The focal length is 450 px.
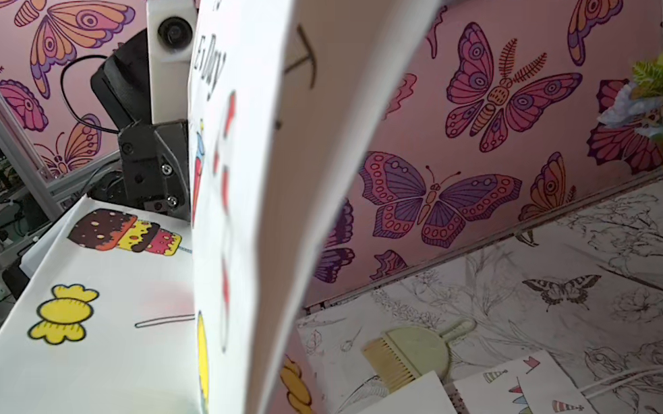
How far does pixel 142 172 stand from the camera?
0.996ft

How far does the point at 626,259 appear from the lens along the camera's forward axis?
0.739 metres

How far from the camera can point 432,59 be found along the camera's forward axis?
0.788 metres

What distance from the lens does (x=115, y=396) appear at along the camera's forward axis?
11.5 cm

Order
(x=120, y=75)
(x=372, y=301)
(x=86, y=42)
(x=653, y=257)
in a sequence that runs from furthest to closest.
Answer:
1. (x=372, y=301)
2. (x=653, y=257)
3. (x=86, y=42)
4. (x=120, y=75)

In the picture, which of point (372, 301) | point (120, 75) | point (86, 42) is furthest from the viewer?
point (372, 301)

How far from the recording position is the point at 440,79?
804mm

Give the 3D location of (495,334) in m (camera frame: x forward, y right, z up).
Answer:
(0.700, 0.217, -0.167)

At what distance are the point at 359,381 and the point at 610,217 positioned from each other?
0.457 metres

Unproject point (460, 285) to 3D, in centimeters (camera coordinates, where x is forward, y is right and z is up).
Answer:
(79.7, 19.6, -12.0)

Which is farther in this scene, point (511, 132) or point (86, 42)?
point (511, 132)

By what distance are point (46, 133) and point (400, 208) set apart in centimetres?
64.5

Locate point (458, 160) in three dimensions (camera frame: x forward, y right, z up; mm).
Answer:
(871, 208, 74)

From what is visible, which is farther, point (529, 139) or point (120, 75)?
point (529, 139)

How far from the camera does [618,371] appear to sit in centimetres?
60.5

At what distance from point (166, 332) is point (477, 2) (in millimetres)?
748

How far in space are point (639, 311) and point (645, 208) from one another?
0.678 ft

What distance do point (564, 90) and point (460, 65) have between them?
0.597 feet

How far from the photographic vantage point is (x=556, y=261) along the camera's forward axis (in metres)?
0.780

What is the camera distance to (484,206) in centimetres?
91.9

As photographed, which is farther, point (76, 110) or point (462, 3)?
point (462, 3)

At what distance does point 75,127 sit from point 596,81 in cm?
86.3

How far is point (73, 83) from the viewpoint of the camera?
68.0cm
